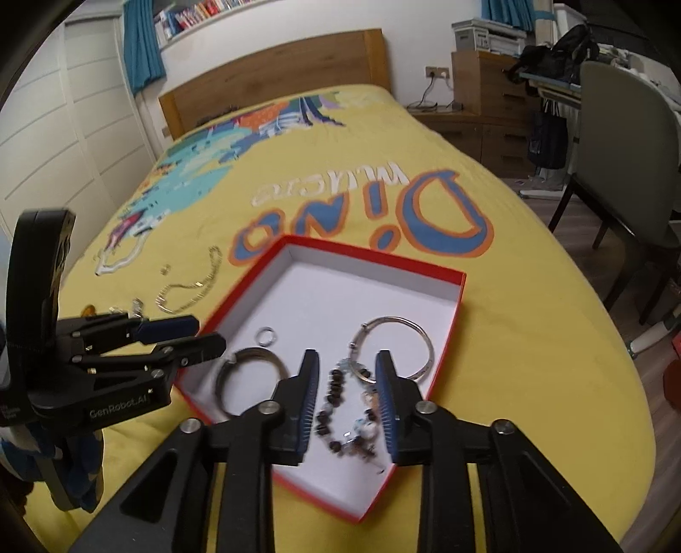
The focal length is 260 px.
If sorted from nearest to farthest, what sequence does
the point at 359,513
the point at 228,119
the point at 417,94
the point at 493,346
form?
the point at 359,513, the point at 493,346, the point at 228,119, the point at 417,94

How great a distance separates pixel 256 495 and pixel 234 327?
0.23 metres

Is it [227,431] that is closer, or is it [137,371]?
[227,431]

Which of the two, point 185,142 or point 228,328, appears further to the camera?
point 185,142

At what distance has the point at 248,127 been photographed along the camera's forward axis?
104.4 cm

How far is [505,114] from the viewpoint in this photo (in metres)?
1.06

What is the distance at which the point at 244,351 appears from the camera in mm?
233

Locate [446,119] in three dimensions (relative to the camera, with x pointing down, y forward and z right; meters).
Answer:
(-0.953, 1.159, 0.554)

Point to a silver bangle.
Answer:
(425, 340)

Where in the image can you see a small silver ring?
[266, 335]

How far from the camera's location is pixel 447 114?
1141 mm

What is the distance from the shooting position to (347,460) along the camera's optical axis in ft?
0.52

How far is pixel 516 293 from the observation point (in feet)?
0.74

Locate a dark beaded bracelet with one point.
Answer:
(336, 395)

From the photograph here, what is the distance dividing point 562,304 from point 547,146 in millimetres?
1391

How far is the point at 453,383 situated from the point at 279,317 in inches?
6.88

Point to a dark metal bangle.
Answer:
[221, 383]

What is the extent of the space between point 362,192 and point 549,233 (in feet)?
0.98

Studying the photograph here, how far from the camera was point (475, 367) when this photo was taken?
0.19 metres

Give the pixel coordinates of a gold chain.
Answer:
(191,293)

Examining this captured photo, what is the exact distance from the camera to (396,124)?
0.73 meters

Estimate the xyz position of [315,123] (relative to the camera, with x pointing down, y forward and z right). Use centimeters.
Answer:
(-63.9, 85.8, -12.1)
